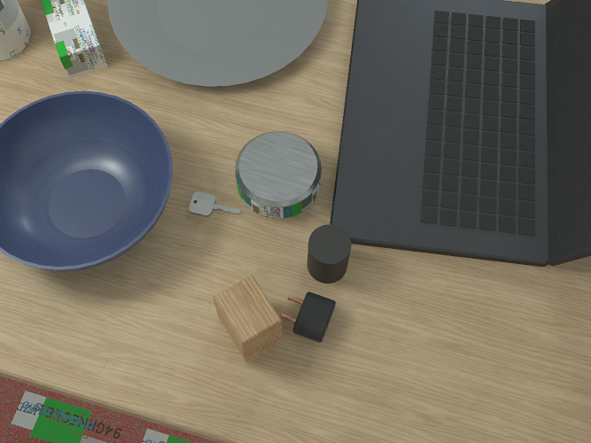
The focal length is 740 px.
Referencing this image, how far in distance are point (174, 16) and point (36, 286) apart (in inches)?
13.46

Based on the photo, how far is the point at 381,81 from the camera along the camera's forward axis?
31.38 inches

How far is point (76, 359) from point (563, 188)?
491 mm

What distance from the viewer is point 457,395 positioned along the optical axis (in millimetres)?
668

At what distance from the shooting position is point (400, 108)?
2.568 feet

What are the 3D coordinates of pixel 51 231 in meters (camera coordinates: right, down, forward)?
(-0.240, 0.010, 0.728)

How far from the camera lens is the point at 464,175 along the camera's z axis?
74.9 cm

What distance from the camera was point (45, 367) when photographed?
0.677 metres

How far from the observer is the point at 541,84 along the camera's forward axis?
79.6 cm

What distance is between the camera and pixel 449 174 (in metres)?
0.750

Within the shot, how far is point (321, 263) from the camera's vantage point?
2.198 feet

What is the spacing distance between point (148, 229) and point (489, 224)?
327 mm

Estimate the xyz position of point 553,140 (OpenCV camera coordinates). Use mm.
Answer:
(262, -83, 760)

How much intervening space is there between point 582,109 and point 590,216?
0.120 m

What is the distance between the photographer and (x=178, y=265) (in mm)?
720

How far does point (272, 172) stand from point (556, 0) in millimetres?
384

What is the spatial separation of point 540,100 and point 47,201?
0.521 m

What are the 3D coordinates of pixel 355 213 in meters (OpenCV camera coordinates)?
(0.059, -0.008, 0.731)
